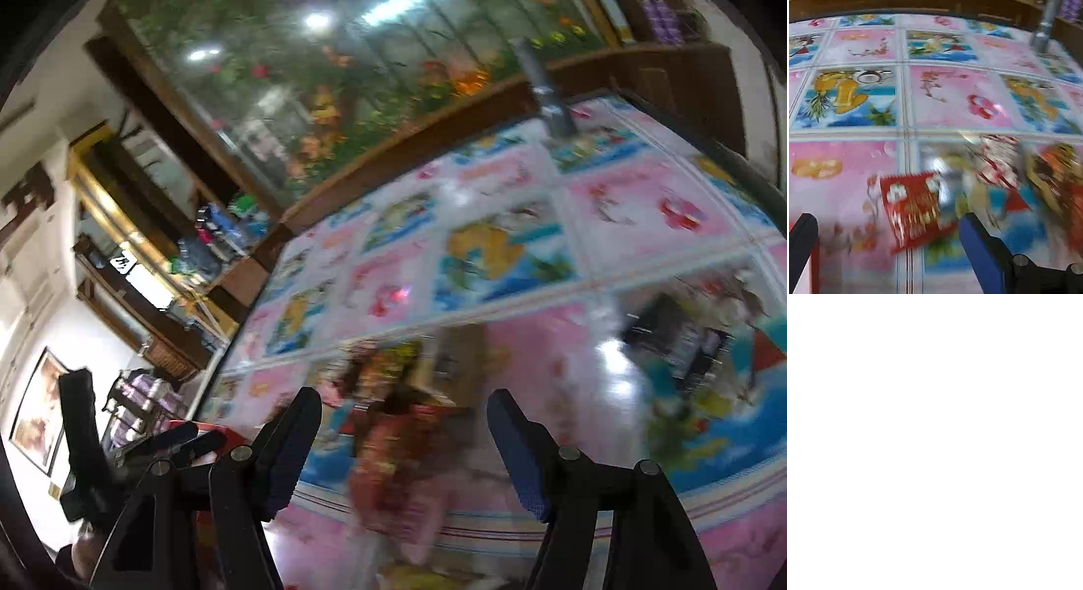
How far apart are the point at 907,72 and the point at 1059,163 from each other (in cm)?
23.5

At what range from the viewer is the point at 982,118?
268 mm

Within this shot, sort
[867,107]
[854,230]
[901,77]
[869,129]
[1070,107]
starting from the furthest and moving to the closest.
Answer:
[1070,107] → [901,77] → [867,107] → [869,129] → [854,230]

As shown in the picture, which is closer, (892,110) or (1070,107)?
(892,110)

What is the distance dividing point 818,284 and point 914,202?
101mm

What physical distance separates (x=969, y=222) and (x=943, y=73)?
0.26m

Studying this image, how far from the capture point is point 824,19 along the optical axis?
40.7 cm

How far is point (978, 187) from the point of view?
207 millimetres

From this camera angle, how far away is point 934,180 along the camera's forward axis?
0.19 m

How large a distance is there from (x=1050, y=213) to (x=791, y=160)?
10.89 inches

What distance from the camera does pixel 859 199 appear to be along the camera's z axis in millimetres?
179

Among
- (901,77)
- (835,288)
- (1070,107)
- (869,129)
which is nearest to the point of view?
(835,288)

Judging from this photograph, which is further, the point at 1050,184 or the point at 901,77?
the point at 901,77

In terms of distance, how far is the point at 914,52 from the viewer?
0.35 m

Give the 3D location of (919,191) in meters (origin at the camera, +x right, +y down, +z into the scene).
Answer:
(-0.013, 0.036, 0.176)

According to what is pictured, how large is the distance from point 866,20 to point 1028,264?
1.671 feet

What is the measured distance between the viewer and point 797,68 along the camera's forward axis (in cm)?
28.9

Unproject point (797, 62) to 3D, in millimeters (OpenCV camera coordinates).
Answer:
(-230, -154, 303)

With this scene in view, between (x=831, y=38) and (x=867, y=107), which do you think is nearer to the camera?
(x=867, y=107)

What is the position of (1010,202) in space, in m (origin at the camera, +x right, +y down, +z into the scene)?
(0.075, 0.053, 0.202)

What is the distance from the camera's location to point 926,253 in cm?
16.1

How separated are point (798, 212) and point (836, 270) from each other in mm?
64

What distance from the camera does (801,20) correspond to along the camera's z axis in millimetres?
401
